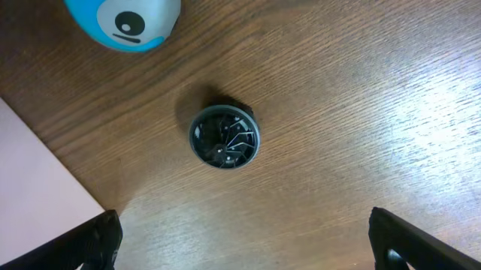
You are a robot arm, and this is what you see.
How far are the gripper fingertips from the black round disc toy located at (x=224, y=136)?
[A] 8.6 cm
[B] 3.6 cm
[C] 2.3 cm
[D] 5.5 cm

[A] 8.6 cm

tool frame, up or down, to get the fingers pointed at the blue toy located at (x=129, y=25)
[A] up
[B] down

[A] up

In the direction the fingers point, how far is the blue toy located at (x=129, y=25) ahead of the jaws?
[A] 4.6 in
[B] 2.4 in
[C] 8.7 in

[B] 2.4 in

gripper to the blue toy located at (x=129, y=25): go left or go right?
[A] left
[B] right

[A] left

